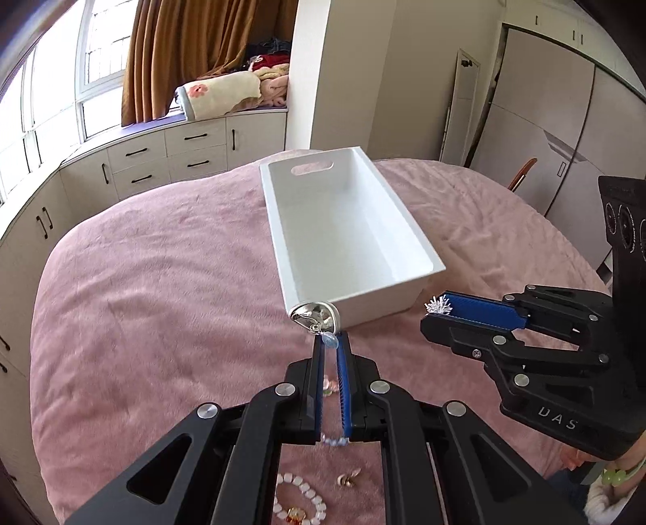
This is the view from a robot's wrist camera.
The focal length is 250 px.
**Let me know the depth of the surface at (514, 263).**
The camera is 50 cm from the surface at (514, 263).

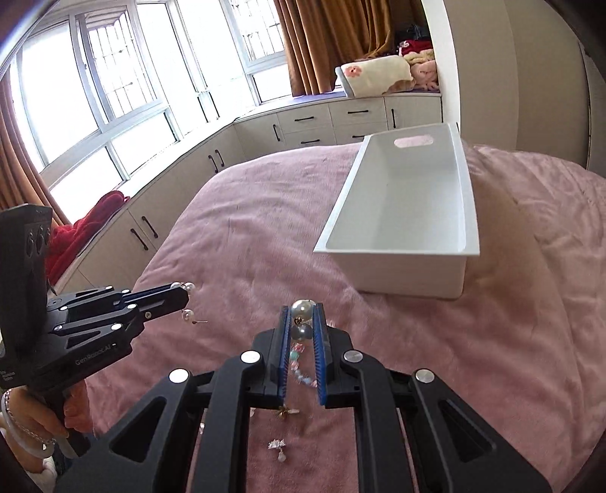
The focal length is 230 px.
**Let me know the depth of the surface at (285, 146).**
The camera is 153 cm from the surface at (285, 146).

